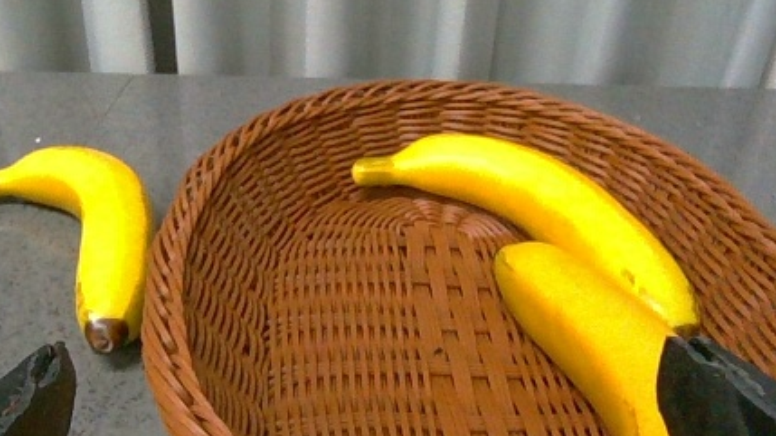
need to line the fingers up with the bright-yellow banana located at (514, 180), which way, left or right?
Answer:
Right.
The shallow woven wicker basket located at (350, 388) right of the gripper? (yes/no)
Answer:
Yes.
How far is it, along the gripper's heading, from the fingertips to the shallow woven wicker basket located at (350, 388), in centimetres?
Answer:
~14 centimetres.
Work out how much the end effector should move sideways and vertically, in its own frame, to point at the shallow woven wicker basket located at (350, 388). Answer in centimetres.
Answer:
Right by 2 centimetres and down by 15 centimetres.
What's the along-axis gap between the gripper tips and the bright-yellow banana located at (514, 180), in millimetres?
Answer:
~261 millimetres.
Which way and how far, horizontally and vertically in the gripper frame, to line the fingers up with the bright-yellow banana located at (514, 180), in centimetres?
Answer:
Right by 11 centimetres and down by 11 centimetres.
